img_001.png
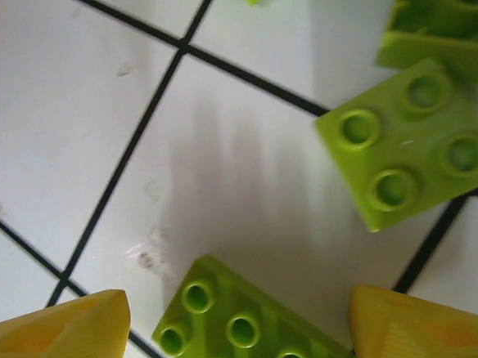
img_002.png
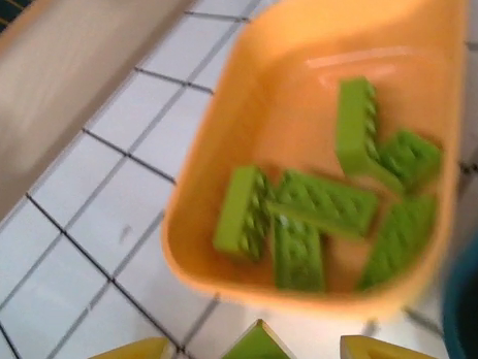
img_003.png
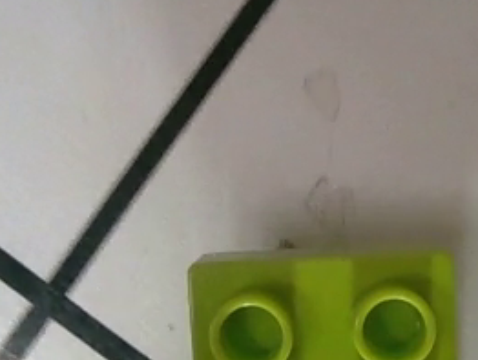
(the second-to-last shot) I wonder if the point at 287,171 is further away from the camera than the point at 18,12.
No
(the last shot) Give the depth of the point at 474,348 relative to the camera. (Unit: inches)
That's 4.0 inches.
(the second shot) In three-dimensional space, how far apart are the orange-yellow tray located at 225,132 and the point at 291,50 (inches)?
Around 4.1 inches, point to point.
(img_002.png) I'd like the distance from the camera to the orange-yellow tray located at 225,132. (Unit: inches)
Maybe 12.0 inches.
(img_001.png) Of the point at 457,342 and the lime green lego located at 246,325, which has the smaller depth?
the point at 457,342
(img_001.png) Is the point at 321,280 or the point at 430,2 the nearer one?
The point at 430,2 is in front.
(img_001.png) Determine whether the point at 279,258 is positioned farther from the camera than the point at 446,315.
Yes
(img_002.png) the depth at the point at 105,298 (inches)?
Its depth is about 13.0 inches.
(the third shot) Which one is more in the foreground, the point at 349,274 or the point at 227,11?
It's the point at 349,274.
